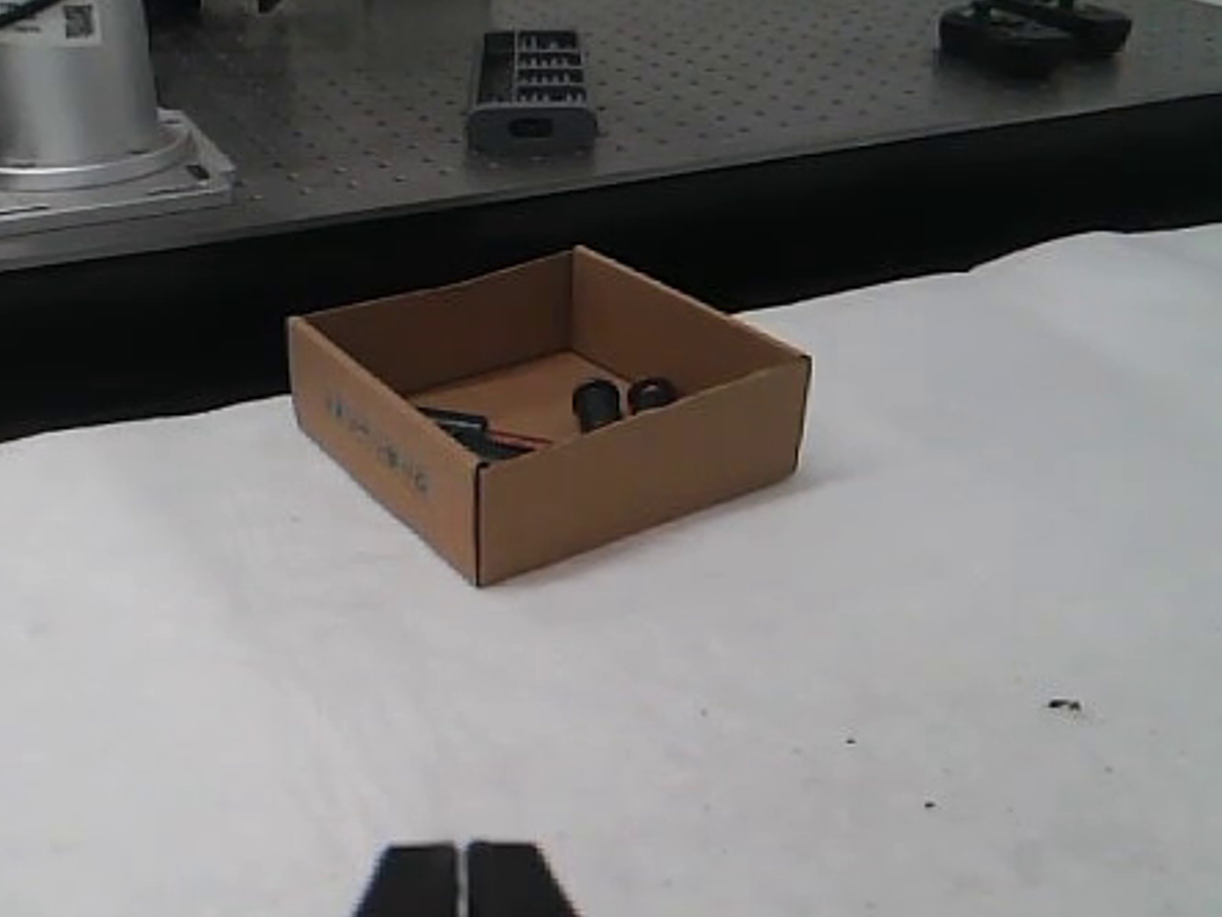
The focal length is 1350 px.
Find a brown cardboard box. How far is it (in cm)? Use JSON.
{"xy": [505, 345], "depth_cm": 61.5}
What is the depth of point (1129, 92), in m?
0.79
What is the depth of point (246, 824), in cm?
38.2
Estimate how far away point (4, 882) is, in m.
0.37
